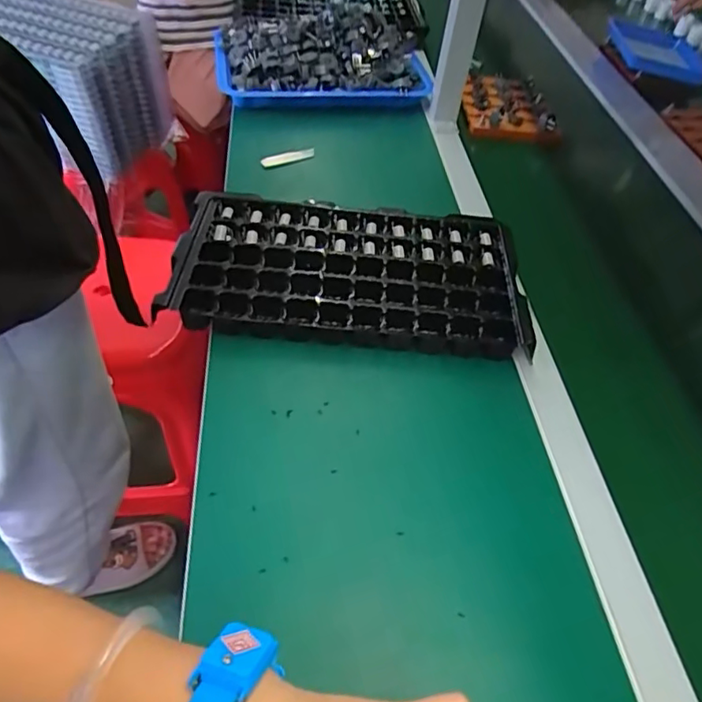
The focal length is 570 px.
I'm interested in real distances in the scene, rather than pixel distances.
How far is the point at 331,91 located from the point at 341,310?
44.3 cm

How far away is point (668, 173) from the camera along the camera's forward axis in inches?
45.73

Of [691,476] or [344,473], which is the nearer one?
[344,473]

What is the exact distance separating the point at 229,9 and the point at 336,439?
103.3 centimetres

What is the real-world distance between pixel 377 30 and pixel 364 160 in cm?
19.6

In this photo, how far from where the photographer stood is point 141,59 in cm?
100.4

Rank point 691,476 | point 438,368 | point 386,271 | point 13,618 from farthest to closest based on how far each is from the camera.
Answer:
point 691,476 → point 386,271 → point 438,368 → point 13,618

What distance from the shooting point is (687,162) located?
1.16m

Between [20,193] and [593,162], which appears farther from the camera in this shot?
[593,162]

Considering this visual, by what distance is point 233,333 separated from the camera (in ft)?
1.80

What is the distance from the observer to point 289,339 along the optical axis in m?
0.55

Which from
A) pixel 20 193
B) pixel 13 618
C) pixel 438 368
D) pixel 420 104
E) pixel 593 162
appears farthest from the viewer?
pixel 593 162

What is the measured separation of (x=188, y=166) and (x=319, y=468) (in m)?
1.04

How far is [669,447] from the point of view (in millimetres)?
732

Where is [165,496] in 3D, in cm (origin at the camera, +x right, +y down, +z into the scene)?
(-33.5, 26.3, 103.7)

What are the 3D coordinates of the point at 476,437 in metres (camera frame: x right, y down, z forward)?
(0.110, 0.076, 0.507)

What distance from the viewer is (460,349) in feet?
1.83

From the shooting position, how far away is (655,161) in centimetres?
112.6

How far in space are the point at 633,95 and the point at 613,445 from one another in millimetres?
743

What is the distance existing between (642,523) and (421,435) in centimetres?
42.7

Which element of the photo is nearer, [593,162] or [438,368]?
[438,368]

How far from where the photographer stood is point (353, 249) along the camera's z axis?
0.63 meters

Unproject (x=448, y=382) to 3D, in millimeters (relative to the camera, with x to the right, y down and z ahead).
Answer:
(92, 30, 542)
